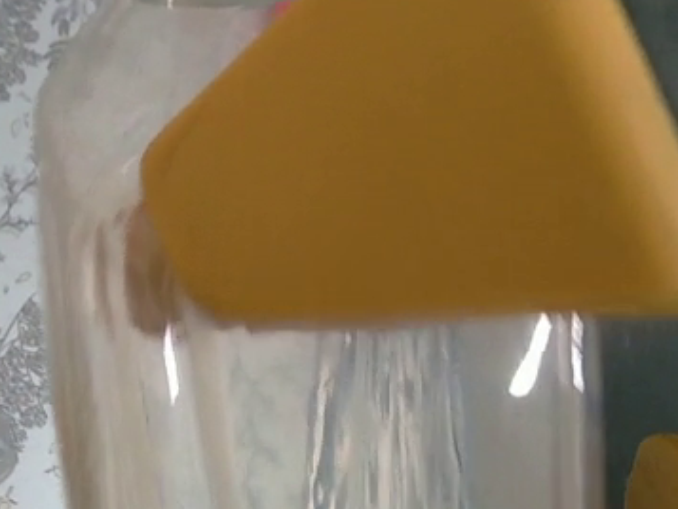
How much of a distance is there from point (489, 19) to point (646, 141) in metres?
0.012

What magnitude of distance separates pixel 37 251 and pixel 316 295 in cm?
37.1

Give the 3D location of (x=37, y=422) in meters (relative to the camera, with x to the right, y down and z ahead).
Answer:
(-0.151, 0.084, 0.368)

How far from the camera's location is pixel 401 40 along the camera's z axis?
50mm

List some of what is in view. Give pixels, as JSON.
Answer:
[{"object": "clear plastic bottle", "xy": [238, 371]}]

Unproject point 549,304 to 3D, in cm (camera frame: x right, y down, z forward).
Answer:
(1.3, 0.3, 5.0)

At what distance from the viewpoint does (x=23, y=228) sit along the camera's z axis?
39.1 centimetres

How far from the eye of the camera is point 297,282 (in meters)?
0.058

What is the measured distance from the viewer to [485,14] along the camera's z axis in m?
0.047

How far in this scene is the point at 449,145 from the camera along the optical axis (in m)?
0.050

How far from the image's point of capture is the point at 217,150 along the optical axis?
59 millimetres

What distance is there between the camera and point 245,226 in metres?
0.059

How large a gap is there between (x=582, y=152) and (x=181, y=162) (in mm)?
32

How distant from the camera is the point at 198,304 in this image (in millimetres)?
64
